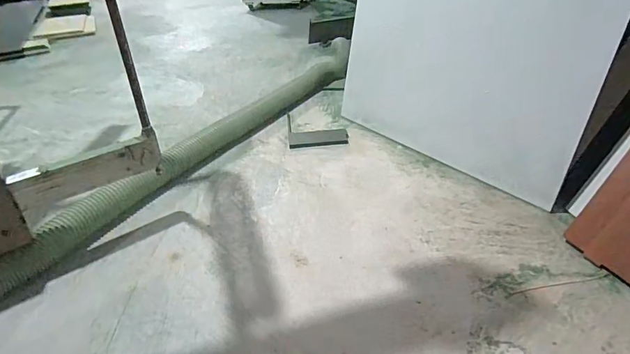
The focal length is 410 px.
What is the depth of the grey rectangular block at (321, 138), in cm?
168.7
